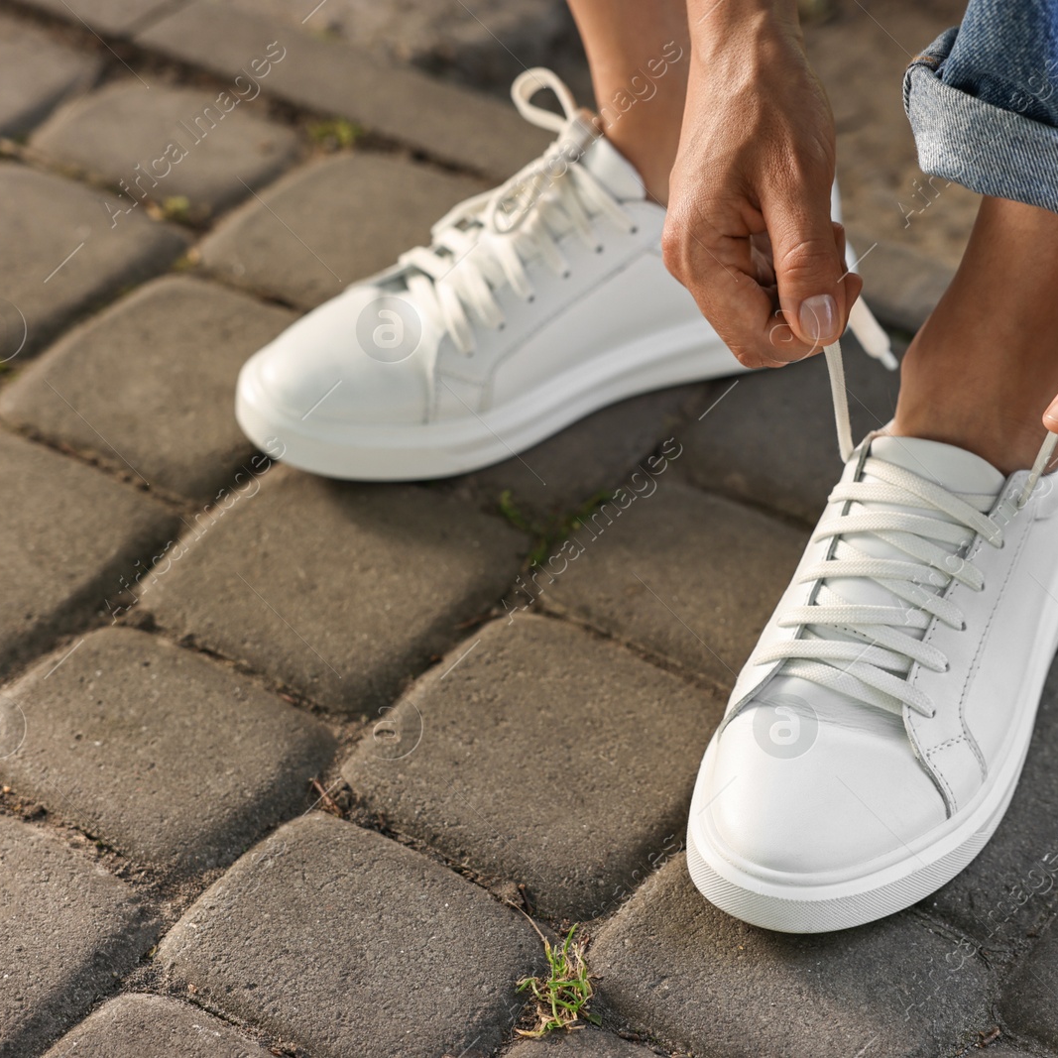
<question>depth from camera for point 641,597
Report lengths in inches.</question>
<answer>Approximately 29.5 in.</answer>
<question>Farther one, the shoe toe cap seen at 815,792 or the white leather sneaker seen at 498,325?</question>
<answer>The farther one is the white leather sneaker.</answer>
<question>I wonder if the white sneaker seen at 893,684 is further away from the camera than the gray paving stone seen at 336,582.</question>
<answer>no</answer>
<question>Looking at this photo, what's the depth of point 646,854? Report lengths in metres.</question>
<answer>Looks like 0.656 m.</answer>
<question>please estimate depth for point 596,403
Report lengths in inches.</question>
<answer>Depth: 32.6 in.</answer>
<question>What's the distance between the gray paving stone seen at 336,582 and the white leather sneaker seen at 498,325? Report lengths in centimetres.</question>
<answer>13.1 cm or so.</answer>
